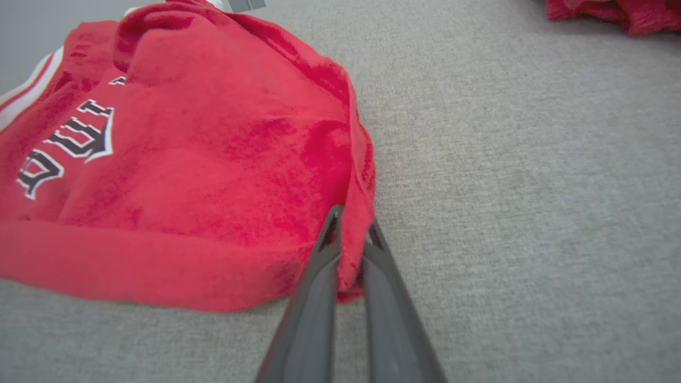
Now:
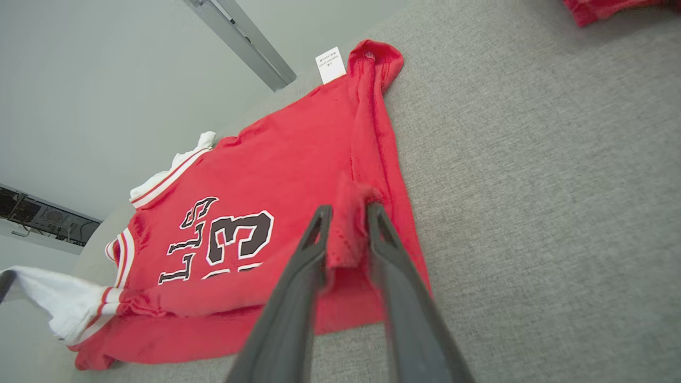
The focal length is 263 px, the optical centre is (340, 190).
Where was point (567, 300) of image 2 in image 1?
[496, 201]
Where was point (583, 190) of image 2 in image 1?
[527, 122]
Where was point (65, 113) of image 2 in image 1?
out of view
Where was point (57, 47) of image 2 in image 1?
out of view
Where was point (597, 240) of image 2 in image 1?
[532, 159]
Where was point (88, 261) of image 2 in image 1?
out of view
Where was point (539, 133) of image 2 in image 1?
[499, 76]
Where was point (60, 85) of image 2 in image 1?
out of view
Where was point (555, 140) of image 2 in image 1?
[511, 84]
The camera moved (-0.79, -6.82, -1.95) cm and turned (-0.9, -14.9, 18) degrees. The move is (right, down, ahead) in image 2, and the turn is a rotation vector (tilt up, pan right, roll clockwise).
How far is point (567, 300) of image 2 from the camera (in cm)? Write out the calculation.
In image 1: (496, 201)
Lens distortion: too large to triangulate
Depth by eye: about 10.9 cm
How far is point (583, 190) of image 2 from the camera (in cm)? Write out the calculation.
In image 1: (527, 122)
Lens distortion: too large to triangulate
Depth by eye: about 12.2 cm
